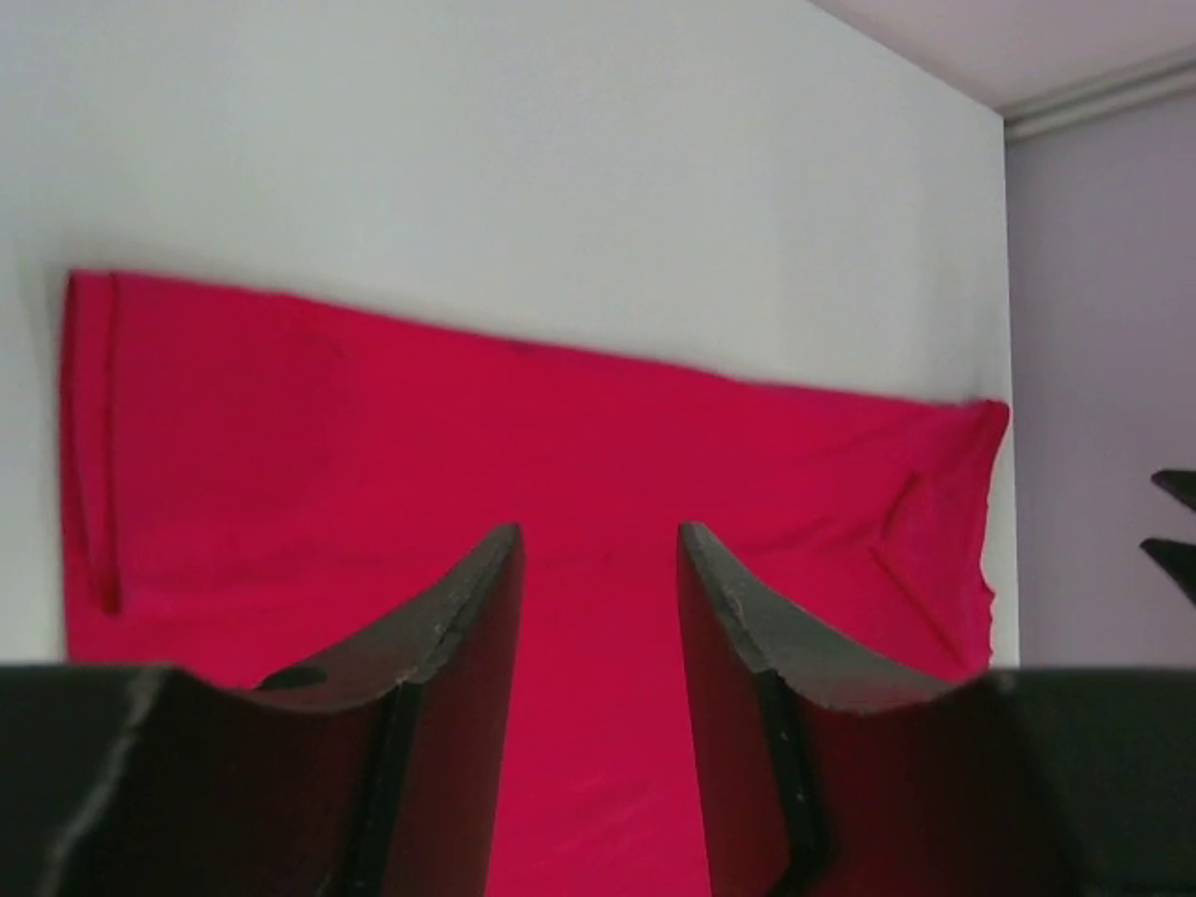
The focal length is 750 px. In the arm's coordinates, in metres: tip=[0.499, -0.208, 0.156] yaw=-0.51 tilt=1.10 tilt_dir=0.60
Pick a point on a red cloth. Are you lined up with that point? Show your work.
Red cloth: pixel (561, 412)
Going straight down, the gripper lands at: (318, 510)
Offset right in the picture ≈ 0.108 m
Offset up in the picture ≈ 0.041 m
Picture right, in the arm's axes = (cos(yaw), sin(yaw)) = (cos(-0.51), sin(-0.51)) = (0.873, -0.488)
Picture up, in the arm's axes = (-sin(yaw), cos(yaw)) = (0.488, 0.873)
Move = offset right × picture right + offset up × picture up = 0.108 × (0.873, -0.488) + 0.041 × (0.488, 0.873) = (0.114, -0.017) m
New position = tip + move = (0.499, -0.208) + (0.114, -0.017) = (0.613, -0.225) m
Distance to move = √(0.114² + (-0.017)²) = 0.115 m
Lined up (within 0.02 m)? 0.115 ≥ 0.02, so no
